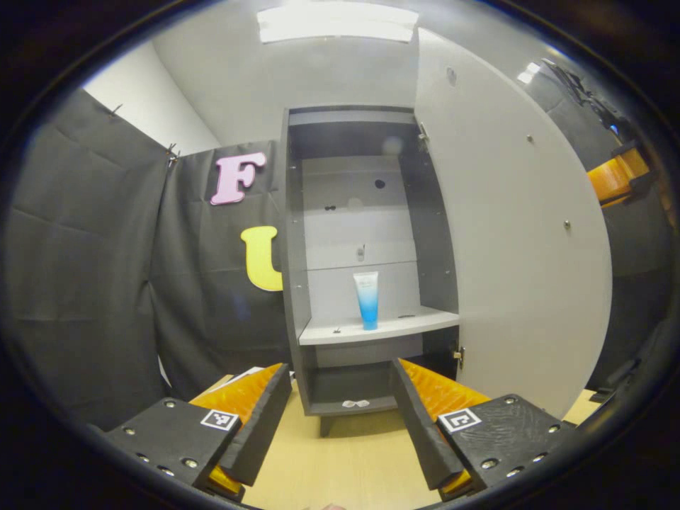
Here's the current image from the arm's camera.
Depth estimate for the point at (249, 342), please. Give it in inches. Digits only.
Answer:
36.2
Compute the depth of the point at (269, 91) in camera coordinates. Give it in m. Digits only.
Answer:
1.742
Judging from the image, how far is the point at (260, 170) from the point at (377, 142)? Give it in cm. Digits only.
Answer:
73.2
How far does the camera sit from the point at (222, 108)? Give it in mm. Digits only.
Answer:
1826
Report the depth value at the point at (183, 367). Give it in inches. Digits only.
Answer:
32.3
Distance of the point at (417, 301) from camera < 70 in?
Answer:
Yes.
